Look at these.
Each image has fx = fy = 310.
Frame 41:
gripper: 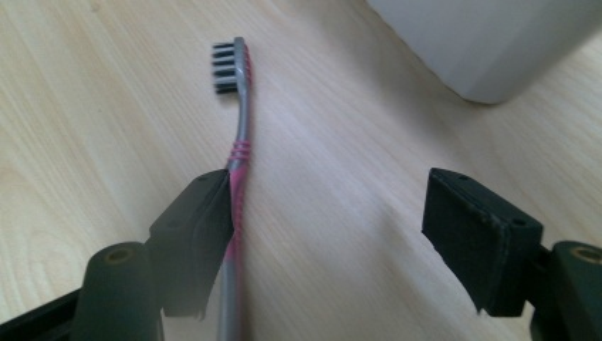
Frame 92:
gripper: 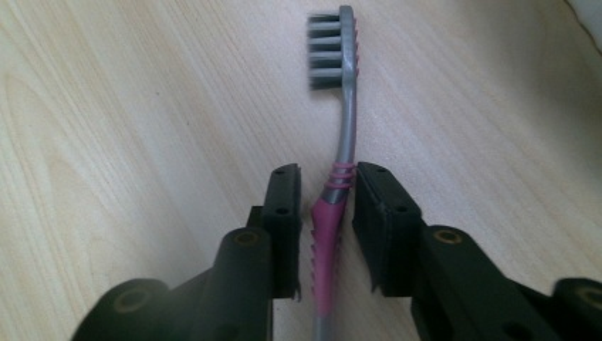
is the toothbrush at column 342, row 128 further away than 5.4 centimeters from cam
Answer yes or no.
Yes.
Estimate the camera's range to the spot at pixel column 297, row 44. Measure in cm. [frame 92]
12.0 centimeters.
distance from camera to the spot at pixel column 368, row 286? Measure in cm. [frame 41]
12.7 centimeters.
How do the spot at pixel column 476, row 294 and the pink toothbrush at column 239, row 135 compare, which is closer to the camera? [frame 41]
The spot at pixel column 476, row 294.
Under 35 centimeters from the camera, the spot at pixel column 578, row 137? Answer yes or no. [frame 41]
Yes.
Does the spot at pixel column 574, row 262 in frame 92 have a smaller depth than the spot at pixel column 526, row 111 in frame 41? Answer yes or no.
Yes.
